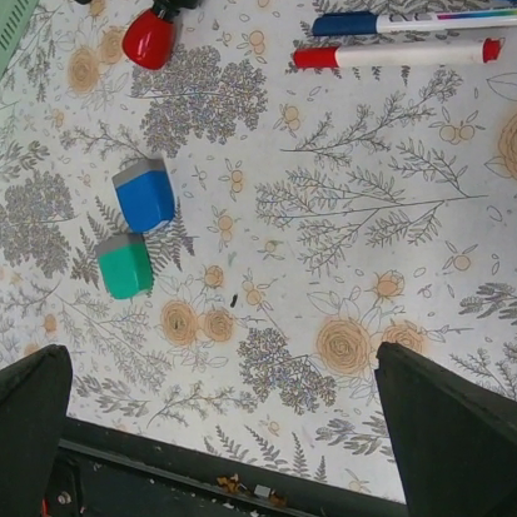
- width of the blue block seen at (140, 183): 2in.
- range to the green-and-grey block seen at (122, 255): 18in.
